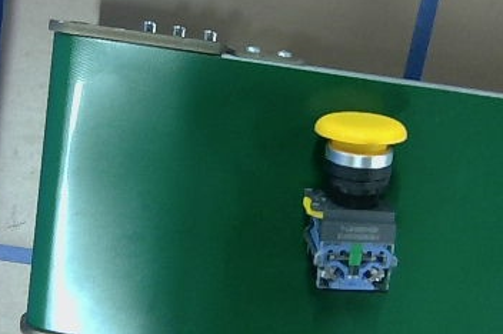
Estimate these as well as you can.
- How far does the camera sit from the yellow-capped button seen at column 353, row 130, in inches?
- 11.8 in
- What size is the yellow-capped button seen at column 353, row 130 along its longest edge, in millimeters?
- 41 mm
